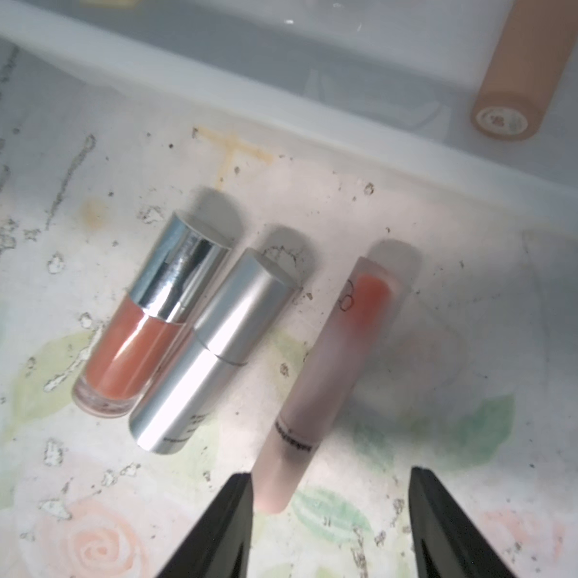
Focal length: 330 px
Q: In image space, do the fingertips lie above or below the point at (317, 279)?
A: below
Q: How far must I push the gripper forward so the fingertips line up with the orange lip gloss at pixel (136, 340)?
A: approximately 3.4 cm
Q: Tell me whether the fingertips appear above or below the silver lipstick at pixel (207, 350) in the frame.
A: below
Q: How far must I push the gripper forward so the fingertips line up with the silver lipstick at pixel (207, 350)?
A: approximately 2.9 cm
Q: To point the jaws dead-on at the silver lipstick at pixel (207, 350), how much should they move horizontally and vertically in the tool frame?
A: left: 4.0 cm, up: 2.3 cm
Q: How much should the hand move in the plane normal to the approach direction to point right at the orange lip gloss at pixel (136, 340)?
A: left: 6.7 cm, up: 2.4 cm
